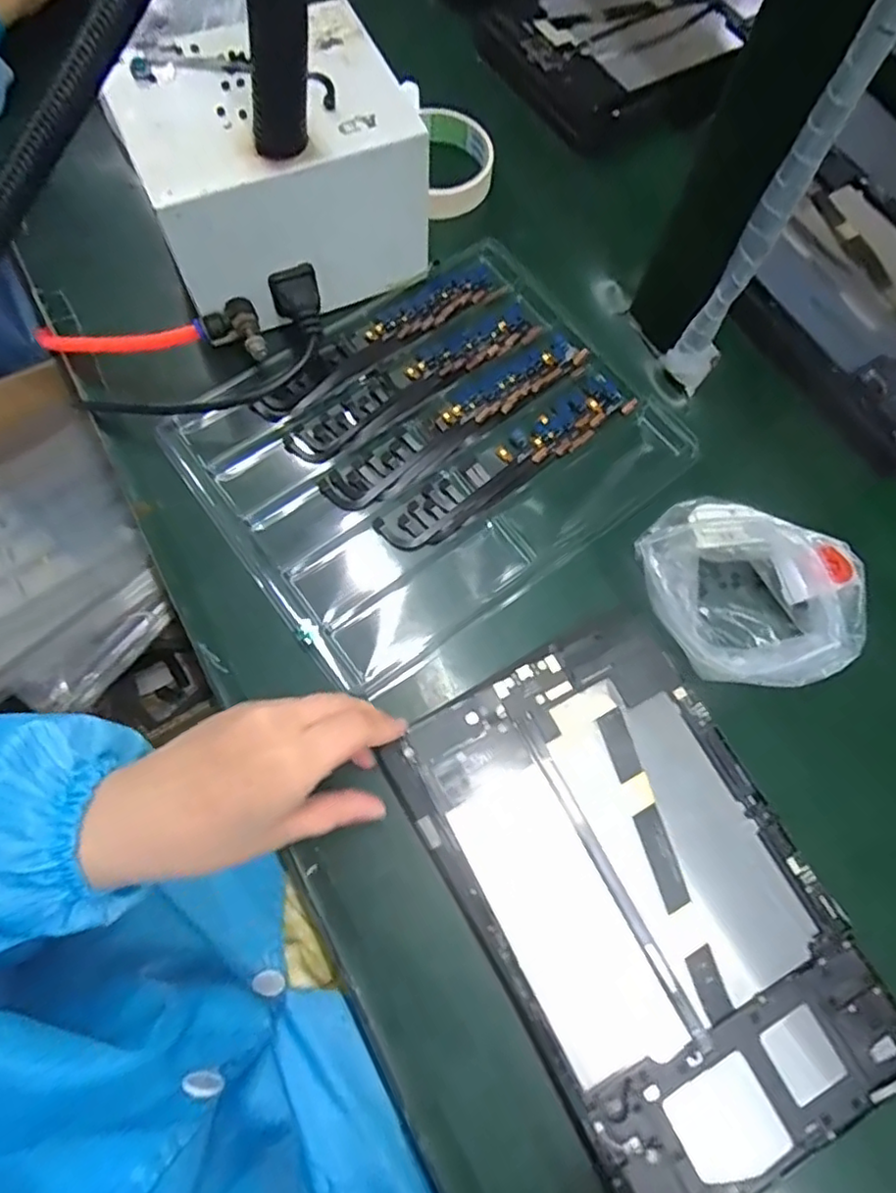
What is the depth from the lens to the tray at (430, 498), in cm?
39.5
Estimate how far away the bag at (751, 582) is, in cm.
35.3
